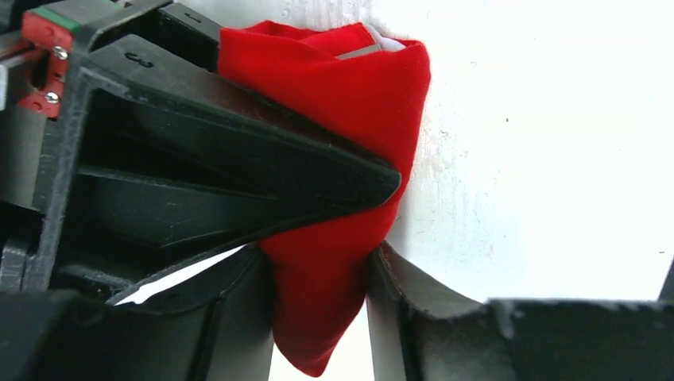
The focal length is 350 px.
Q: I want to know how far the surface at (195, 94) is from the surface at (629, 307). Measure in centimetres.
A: Close to 7.4 cm.
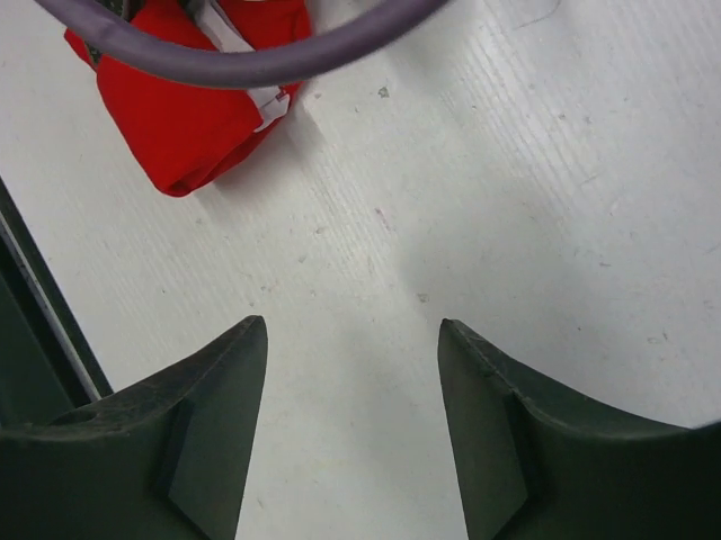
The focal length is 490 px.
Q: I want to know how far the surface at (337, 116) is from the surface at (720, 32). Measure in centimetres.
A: Close to 15.3 cm.
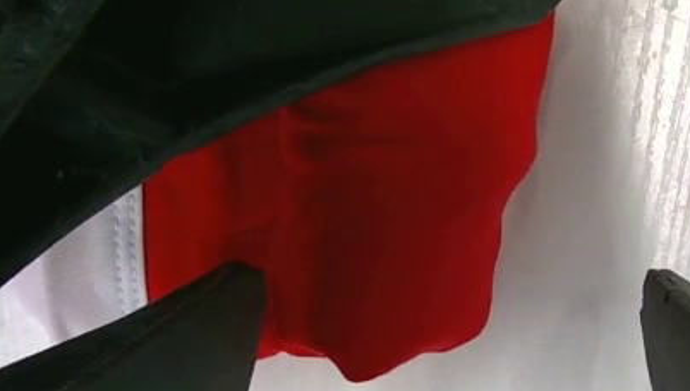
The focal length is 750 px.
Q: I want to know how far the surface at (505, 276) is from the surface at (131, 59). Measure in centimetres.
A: Close to 10.6 cm.
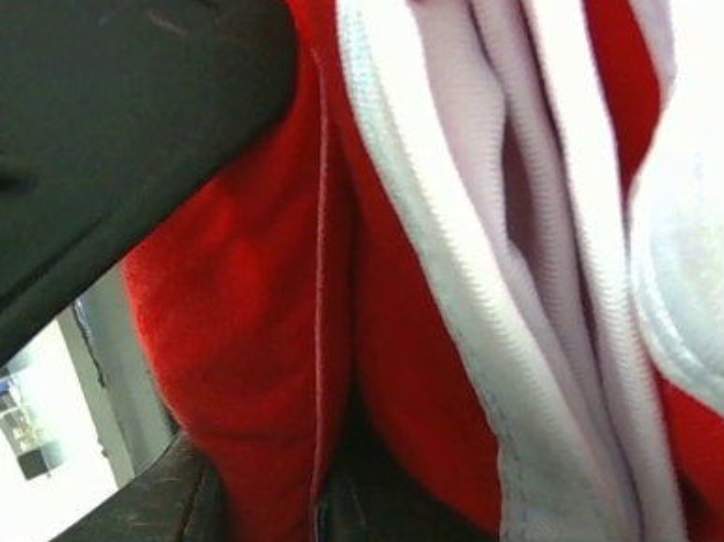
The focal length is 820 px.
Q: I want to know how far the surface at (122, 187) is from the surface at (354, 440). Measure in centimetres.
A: Close to 5.8 cm.
